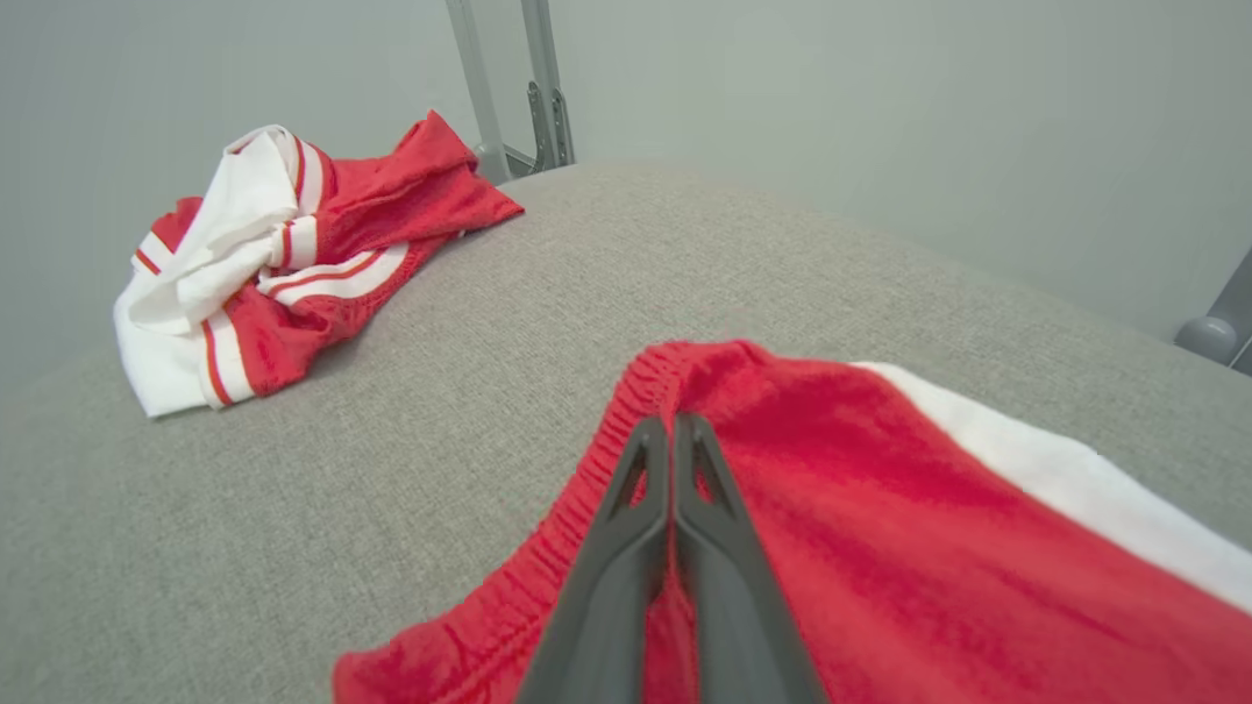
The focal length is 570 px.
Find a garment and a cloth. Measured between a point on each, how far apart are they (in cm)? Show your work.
Garment: at (1097, 591), depth ~ 13.9 cm
Cloth: at (275, 260), depth ~ 26.6 cm
Difference across the image ~ 30.7 cm
Depth difference = 26.6 - 13.9 = 12.7 cm
Total distance = sqrt(difference across the image**2 + depth difference**2) = sqrt(30.7**2 + 12.7**2) = 33.2 cm
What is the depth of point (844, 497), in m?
0.152
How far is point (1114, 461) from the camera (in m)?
0.181
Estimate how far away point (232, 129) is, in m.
0.609
